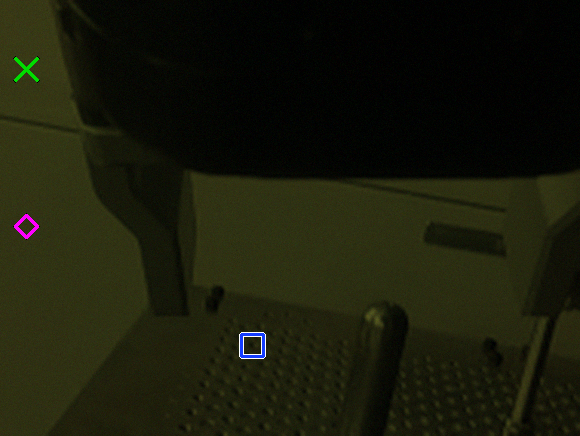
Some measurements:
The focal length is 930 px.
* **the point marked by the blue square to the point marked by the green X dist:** 928 mm
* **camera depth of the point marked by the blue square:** 620 mm
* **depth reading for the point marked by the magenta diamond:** 1205 mm
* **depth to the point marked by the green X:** 1412 mm
